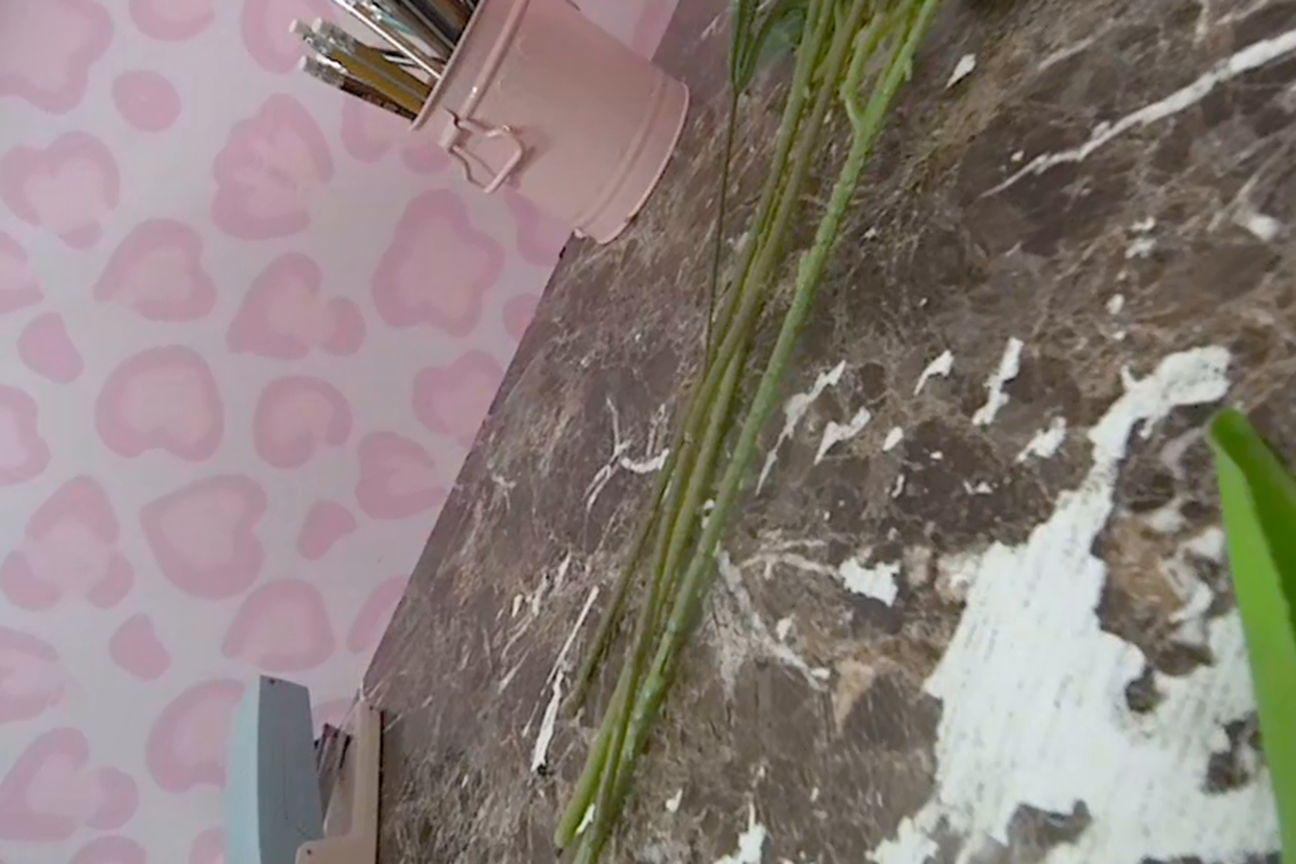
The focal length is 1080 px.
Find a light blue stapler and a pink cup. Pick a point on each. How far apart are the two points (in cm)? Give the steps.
Light blue stapler: pixel (296, 784), depth: about 47.7 cm
Pink cup: pixel (553, 114), depth: about 52.2 cm
Difference in the image plane: about 30.7 cm
Depth difference = 52.2 - 47.7 = 4.5 cm
Distance = sqrt(difference in the image plane^2 + depth difference^2) = sqrt(30.7^2 + 4.5^2) = 31.0 cm
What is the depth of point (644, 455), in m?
0.40
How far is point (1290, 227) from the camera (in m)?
0.19
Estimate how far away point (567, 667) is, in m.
0.37
